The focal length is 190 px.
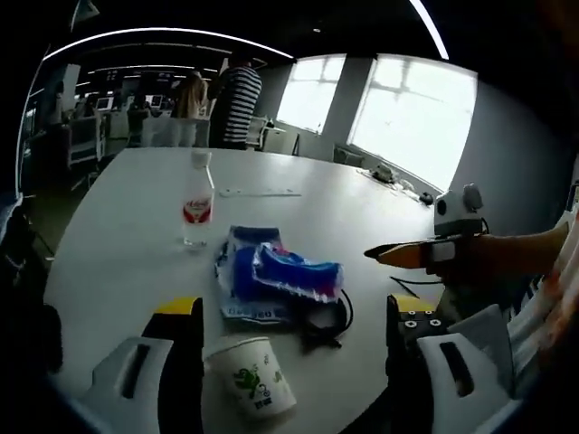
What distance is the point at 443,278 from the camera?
0.674 feet

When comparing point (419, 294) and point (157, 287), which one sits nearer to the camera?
point (157, 287)

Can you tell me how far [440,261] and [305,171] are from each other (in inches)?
34.73

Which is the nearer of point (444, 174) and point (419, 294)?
point (419, 294)

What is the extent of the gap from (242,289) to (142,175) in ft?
1.77

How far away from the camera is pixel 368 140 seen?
2.60 m

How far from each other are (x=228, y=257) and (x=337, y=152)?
99.12 inches

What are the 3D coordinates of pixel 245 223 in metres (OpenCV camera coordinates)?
(-0.115, 0.022, 0.433)

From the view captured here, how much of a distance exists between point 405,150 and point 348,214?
2180 mm

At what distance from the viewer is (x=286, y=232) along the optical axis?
1.475ft

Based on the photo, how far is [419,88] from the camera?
1.80 metres

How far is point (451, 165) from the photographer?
168.0 centimetres

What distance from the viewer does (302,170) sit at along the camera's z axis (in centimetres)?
100.5

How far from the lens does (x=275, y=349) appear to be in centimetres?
19.9

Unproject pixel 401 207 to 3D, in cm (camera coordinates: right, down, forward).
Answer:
(61.8, -4.0, 99.1)

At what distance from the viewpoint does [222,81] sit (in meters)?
1.09

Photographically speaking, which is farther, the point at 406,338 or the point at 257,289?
the point at 257,289
